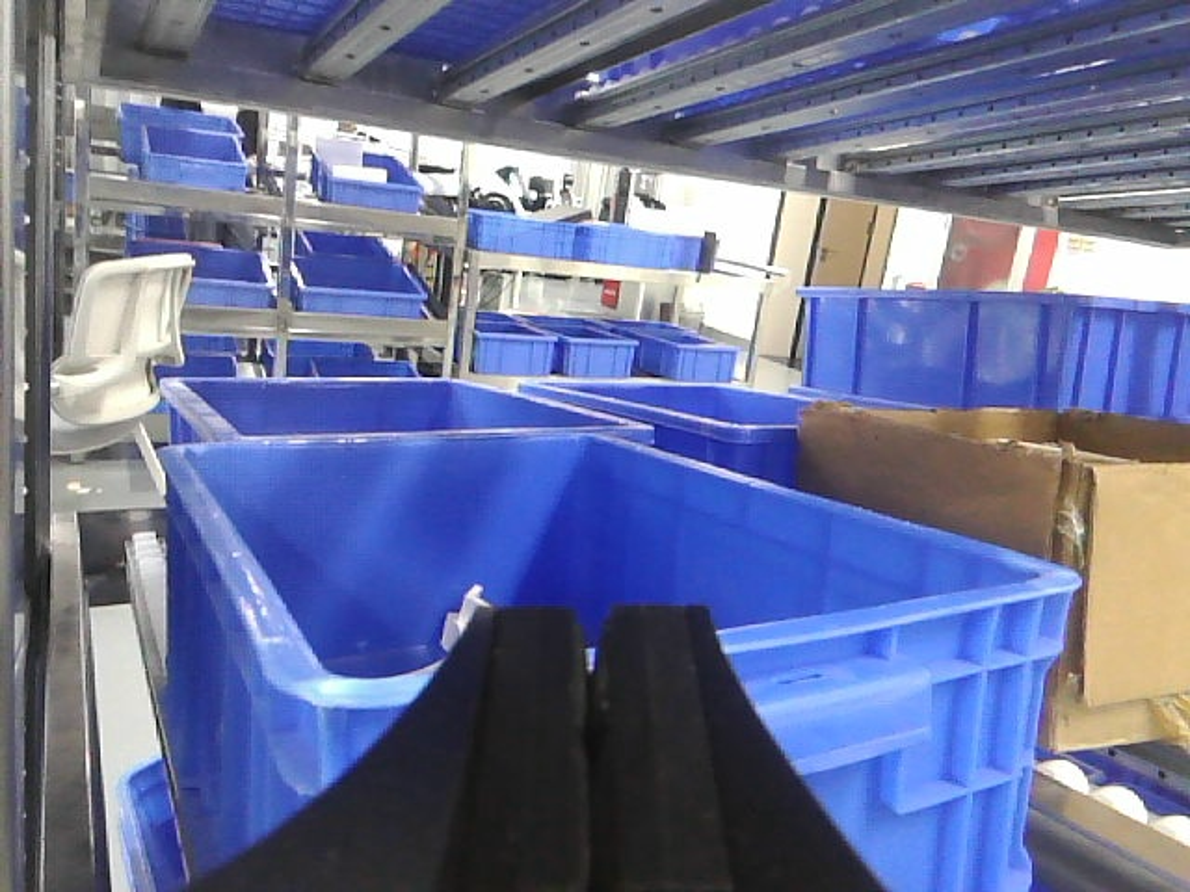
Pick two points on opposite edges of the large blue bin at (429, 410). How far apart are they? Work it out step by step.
Actual size ≈ 37.4 cm
Edges: (171, 410), (586, 410)
Size in pixels = 586 − 171 = 415 px
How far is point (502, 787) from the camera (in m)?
0.09
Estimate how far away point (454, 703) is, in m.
0.10
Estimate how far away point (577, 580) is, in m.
0.71
